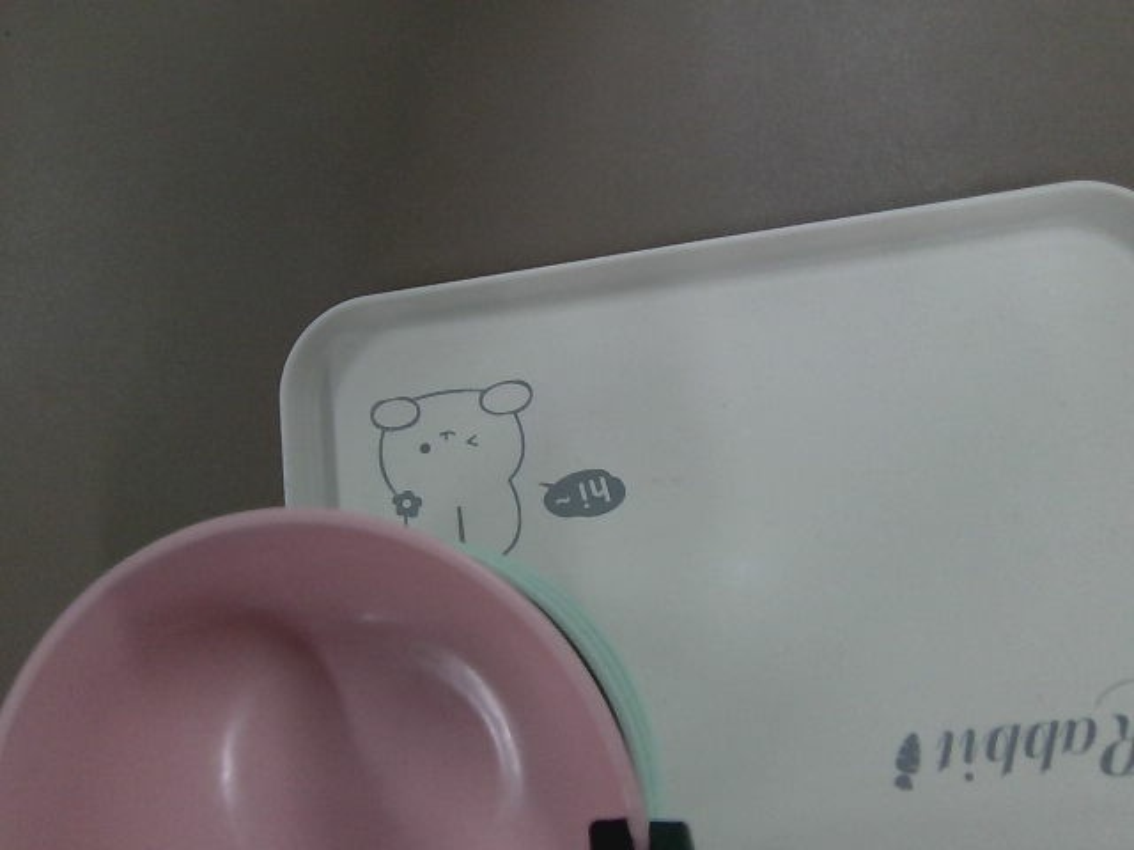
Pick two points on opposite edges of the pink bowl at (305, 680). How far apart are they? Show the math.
Real span ~ 13.4 cm
Opposite edges: (18, 679), (590, 679)
Span in the image = 590 - 18 = 572 px
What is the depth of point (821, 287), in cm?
28.1
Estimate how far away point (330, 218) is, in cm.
31.2
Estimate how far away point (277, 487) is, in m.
0.298
